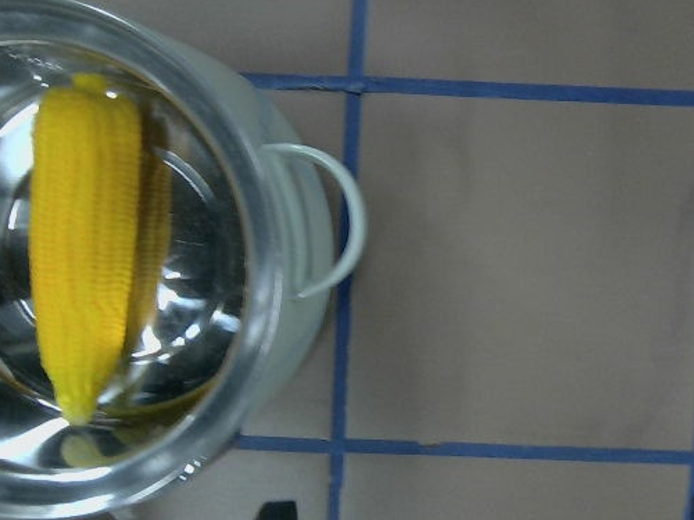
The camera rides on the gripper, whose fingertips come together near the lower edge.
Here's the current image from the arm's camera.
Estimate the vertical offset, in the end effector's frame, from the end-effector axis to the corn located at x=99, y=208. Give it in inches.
Up: 3.0 inches.
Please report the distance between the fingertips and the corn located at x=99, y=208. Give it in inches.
Approx. 10.5 inches.
